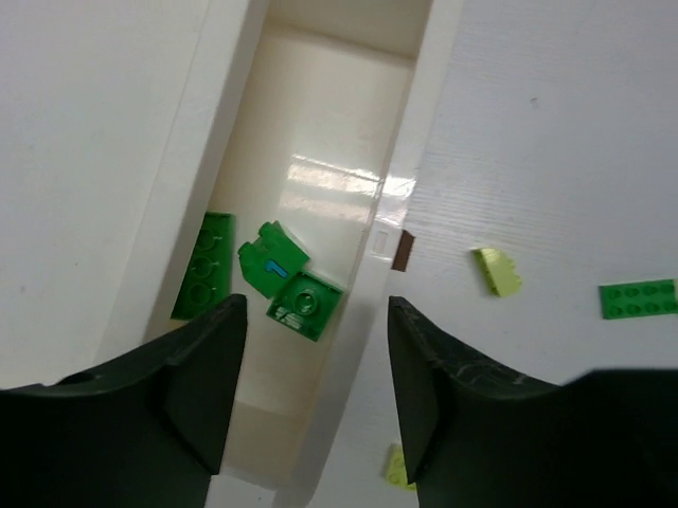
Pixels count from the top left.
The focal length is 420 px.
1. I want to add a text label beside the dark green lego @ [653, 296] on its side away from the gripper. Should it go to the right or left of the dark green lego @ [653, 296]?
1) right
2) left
1
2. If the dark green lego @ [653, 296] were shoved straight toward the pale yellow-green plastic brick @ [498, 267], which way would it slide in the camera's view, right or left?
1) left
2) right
1
